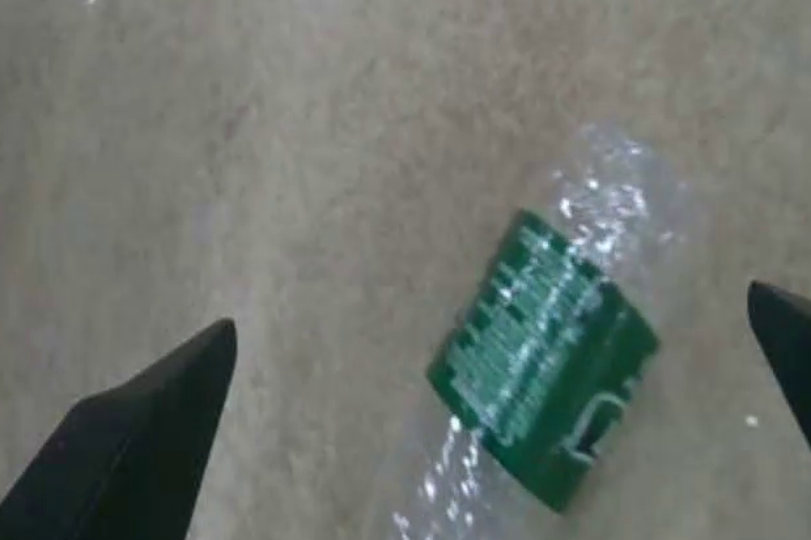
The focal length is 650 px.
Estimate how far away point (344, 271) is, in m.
0.287
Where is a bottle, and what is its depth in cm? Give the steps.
Location: (536, 370)
Edges: (419, 402), (576, 489)
Size in the image = √((576 - 419)² + (489 - 402)²) = 179 px
Real size ≈ 5.6 cm
Distance = focal length × real size / size in the image = 650 × 5.6 / 179 = 20.3 cm
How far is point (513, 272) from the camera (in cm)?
20.6
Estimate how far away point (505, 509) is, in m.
0.203
